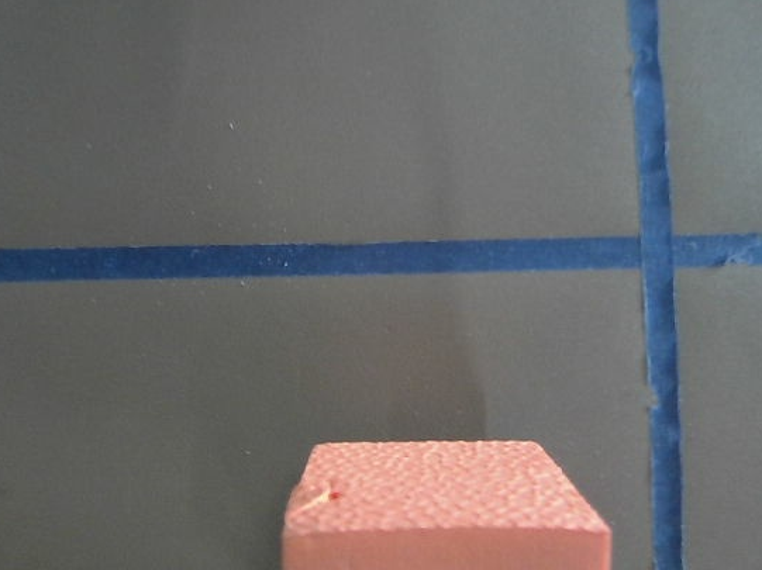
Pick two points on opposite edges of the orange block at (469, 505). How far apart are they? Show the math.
Physical size ~ 6.1 cm
Edges: (288, 505), (589, 505)
Size in pixels = 589 - 288 = 301 px
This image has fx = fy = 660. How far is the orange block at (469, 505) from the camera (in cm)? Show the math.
Distance from the camera = focal length * physical size / size in pixels = 660 * 6.1 / 301 = 13.4 cm
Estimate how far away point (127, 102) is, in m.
0.200
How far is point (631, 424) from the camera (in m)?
0.194
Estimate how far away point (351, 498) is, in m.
0.136
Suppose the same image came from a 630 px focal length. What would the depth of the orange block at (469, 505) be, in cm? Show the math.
Distance from the camera = focal length * physical size / size in pixels = 630 * 6.1 / 301 = 12.8 cm
